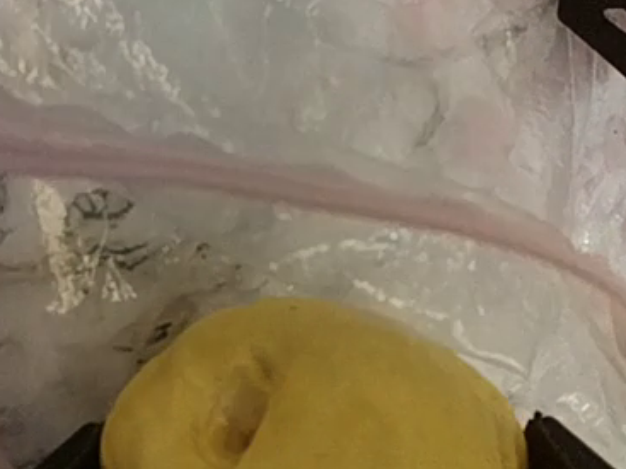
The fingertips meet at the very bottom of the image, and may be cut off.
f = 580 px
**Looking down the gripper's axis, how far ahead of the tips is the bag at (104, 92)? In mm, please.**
37 mm

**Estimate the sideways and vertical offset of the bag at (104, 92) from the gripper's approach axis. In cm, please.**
4.1 cm to the left, 5.5 cm up

